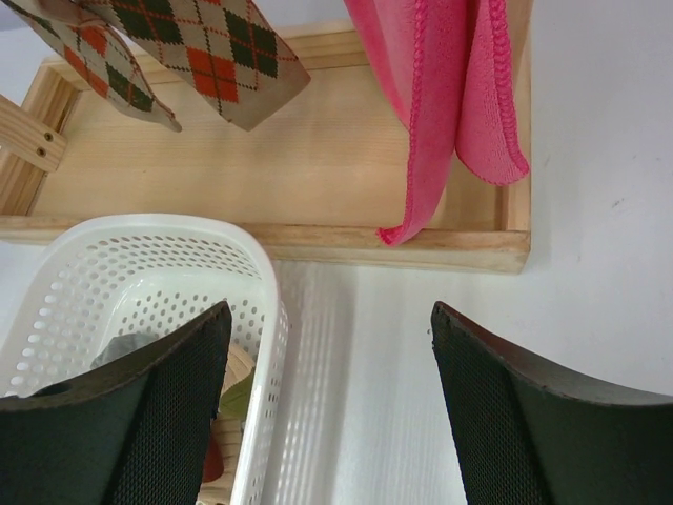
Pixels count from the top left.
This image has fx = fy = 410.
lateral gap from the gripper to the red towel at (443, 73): Right by 4.9 cm.
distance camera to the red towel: 17.5 cm.
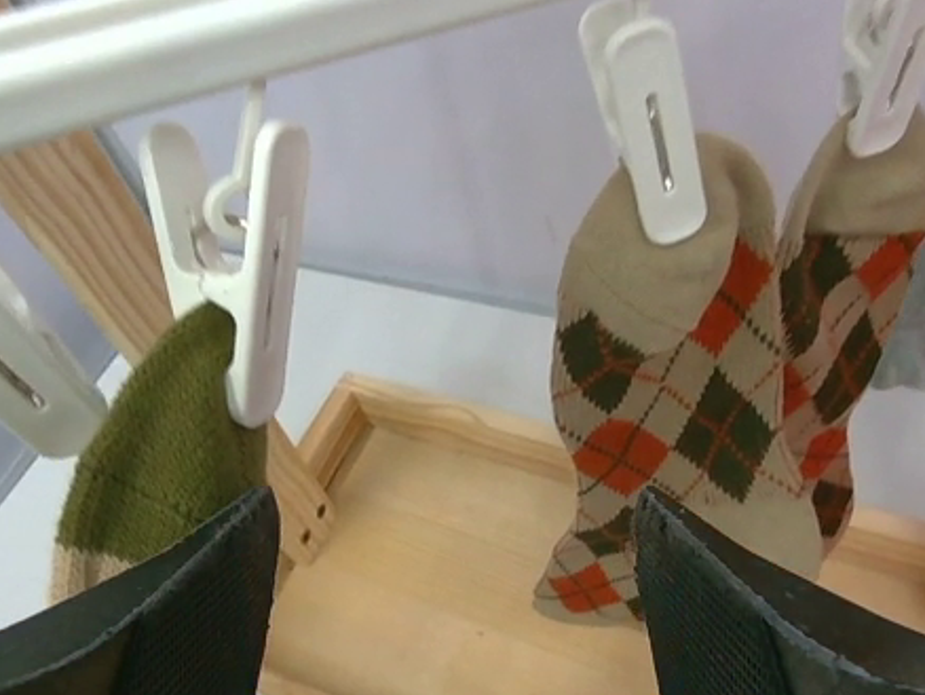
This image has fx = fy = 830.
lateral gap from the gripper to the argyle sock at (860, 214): Right by 10.5 cm.
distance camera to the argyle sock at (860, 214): 21.0 cm.
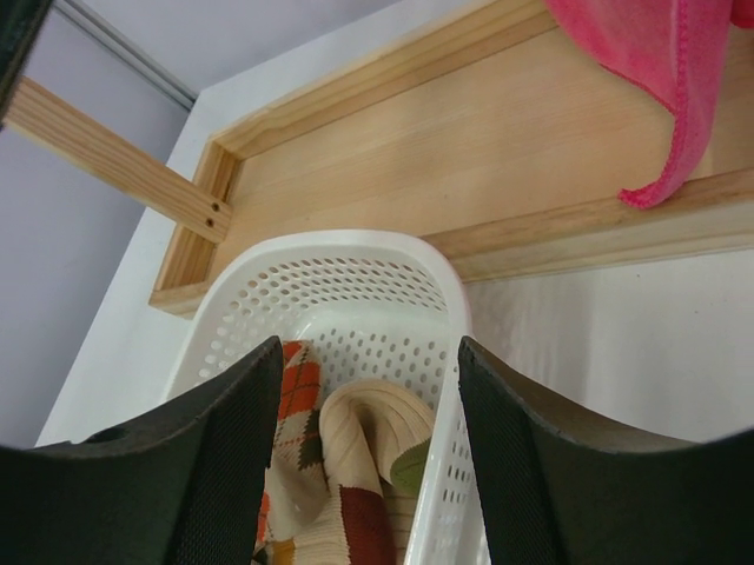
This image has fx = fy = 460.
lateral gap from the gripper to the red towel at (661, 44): Right by 15.2 cm.
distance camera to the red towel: 23.6 cm.
